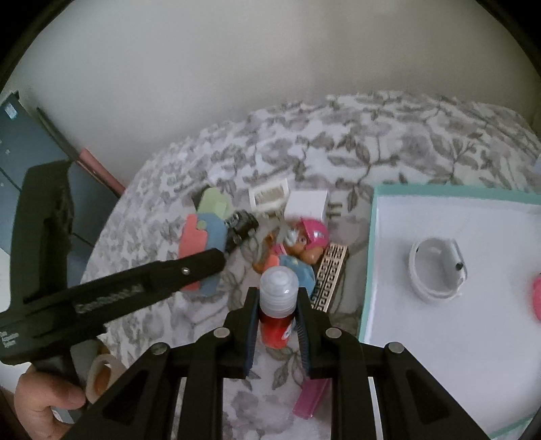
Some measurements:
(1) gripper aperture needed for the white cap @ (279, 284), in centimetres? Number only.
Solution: 1.9
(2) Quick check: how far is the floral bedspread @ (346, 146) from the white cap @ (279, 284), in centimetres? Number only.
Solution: 24.1
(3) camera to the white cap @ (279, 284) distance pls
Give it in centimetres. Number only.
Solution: 9.5
